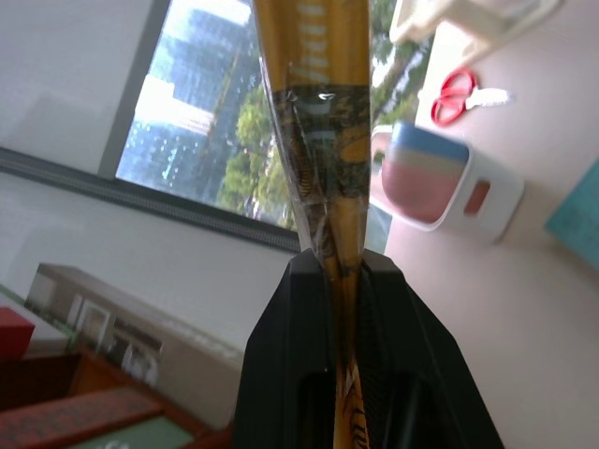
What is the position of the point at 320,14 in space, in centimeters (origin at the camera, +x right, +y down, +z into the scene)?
(0.4, -3.7, 6.4)

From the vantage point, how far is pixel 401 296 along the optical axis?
0.234 ft

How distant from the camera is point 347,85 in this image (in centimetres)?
6.8

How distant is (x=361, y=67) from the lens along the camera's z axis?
6.8 cm

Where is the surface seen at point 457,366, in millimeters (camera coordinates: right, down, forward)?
(27, 24, 62)

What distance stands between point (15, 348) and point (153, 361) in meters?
0.090

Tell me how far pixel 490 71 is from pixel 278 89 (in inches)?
20.51

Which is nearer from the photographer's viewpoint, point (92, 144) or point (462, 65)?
point (462, 65)

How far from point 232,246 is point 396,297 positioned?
72.5 centimetres

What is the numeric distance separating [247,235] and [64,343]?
1.727 ft

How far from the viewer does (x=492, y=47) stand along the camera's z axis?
1.627 ft

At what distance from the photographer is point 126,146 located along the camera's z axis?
2.564ft

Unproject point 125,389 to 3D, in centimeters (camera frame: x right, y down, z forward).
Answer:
(-11.8, 11.1, 24.7)

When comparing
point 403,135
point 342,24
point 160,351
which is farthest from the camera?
point 403,135

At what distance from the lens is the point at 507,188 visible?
1.231 feet

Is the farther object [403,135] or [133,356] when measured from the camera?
[403,135]

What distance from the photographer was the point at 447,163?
38.0 centimetres

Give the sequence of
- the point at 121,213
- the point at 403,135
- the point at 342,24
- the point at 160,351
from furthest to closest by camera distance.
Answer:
1. the point at 121,213
2. the point at 403,135
3. the point at 160,351
4. the point at 342,24

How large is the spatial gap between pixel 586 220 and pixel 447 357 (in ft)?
1.085

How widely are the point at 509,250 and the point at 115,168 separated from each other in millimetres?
730

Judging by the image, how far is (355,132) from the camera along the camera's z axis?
0.232 feet

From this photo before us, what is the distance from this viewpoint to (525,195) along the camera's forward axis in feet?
1.245

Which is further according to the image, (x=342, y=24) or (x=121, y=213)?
(x=121, y=213)
